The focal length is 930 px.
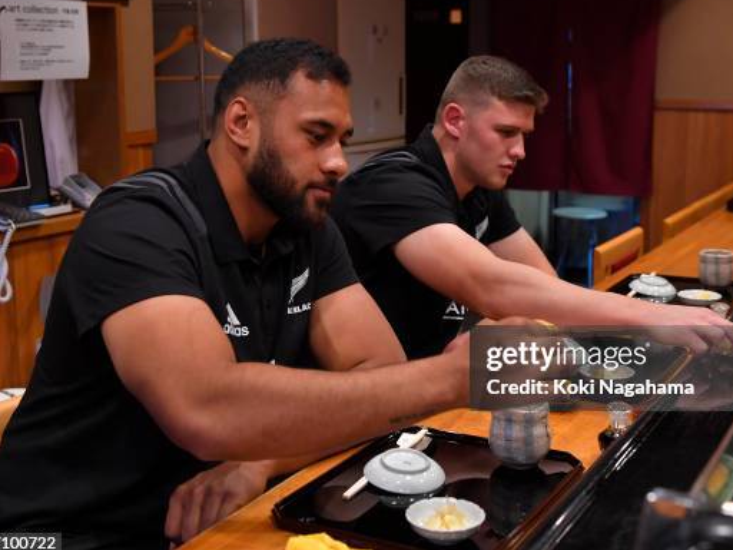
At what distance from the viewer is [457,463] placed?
154cm

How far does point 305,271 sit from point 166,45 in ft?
11.1

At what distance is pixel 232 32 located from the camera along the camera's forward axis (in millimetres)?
4654

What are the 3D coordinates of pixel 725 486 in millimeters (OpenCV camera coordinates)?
(320, 188, 817)

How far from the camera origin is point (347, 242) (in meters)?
2.53

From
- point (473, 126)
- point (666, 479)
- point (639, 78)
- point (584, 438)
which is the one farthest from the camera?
point (639, 78)

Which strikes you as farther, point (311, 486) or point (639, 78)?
point (639, 78)

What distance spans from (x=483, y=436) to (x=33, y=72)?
244 cm

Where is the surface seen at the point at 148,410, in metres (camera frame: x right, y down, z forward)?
(-0.34, 0.21, 1.47)

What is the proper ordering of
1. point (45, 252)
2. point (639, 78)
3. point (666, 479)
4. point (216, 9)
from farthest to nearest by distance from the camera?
point (639, 78) → point (216, 9) → point (45, 252) → point (666, 479)

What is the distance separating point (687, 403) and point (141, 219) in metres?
0.92

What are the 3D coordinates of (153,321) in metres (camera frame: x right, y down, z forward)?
(-0.32, 0.07, 1.42)

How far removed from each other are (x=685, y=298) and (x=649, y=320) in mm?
1126

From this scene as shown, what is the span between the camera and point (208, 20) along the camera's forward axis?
4.72m

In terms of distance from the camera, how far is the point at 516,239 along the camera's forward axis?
116 inches

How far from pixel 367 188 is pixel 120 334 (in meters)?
1.17

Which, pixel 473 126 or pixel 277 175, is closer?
pixel 277 175

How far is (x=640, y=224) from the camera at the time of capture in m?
6.19

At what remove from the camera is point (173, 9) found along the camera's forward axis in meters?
4.77

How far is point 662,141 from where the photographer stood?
5921 millimetres

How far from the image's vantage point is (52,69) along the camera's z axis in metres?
3.44

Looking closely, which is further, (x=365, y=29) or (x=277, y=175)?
(x=365, y=29)

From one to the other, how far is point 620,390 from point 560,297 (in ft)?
1.53
